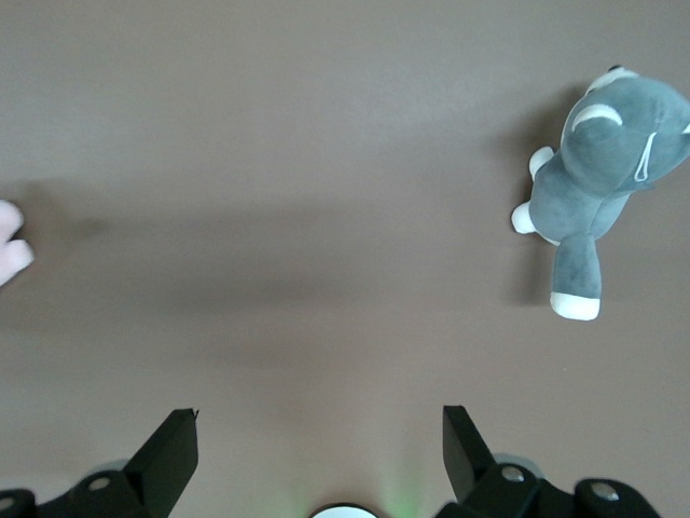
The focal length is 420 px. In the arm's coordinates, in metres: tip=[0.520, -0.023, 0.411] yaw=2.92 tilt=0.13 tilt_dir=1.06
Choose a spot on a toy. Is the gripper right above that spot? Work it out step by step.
Toy: pixel (626, 132)
Going straight down, the gripper lands at: (348, 231)
Error right in the image ≈ 0.265 m
Error up in the image ≈ 0.119 m
Image right, in the arm's axes = (cos(yaw), sin(yaw)) = (cos(2.92), sin(2.92)) = (-0.976, 0.220)
Image up, in the arm's axes = (-sin(yaw), cos(yaw)) = (-0.220, -0.976)
Move = error right · image right + error up · image up = 0.265 · (-0.976, 0.220) + 0.119 · (-0.220, -0.976) = (-0.285, -0.058) m
New position = tip + move = (0.520, -0.023) + (-0.285, -0.058) = (0.235, -0.081) m
Length of the move = √((-0.285)² + (-0.058)²) = 0.291 m
Lined up (within 0.02 m)? 0.291 ≥ 0.02, so no
